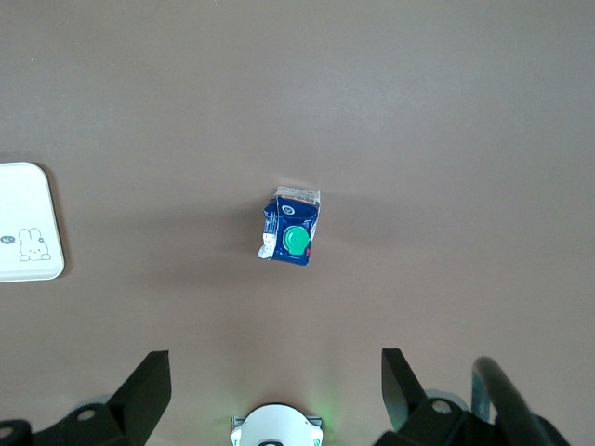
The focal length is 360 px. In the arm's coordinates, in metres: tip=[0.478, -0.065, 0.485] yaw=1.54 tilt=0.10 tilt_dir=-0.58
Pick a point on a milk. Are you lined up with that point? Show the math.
Milk: at (293, 240)
Going straight down, the gripper lands at: (300, 226)
Offset right in the picture ≈ -0.009 m
Offset up in the picture ≈ -0.016 m
Picture right, in the arm's axes = (cos(yaw), sin(yaw)) = (cos(1.54), sin(1.54)) = (0.031, 1.000)
Picture up, in the arm's axes = (-sin(yaw), cos(yaw)) = (-1.000, 0.031)
Move = offset right * picture right + offset up * picture up = -0.009 * (0.031, 1.000) + (-0.016) * (-1.000, 0.031) = (0.016, -0.009) m
Goal = tip + move = (0.478, -0.065) + (0.016, -0.009) = (0.494, -0.074) m
Distance to move = sqrt(0.016^2 + (-0.009)^2) = 0.018 m
Lined up (within 0.02 m)? 0.018 < 0.02, so yes
